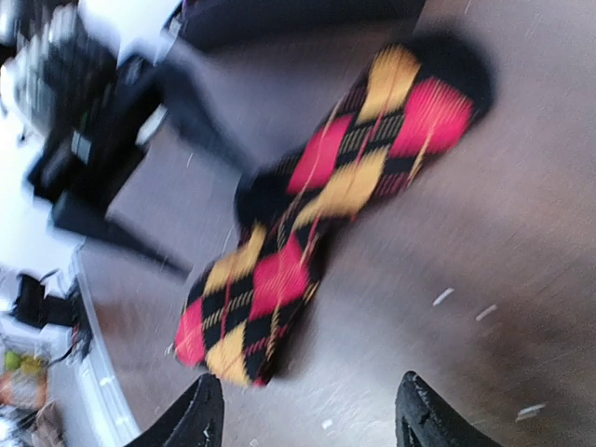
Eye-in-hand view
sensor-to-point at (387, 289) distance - 5.9 inches
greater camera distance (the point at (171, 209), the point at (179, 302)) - the point at (171, 209)
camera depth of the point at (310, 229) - 6.8 inches
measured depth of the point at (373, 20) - 7.8 inches
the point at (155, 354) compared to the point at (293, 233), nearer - the point at (293, 233)
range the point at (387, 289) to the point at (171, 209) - 9.8 inches
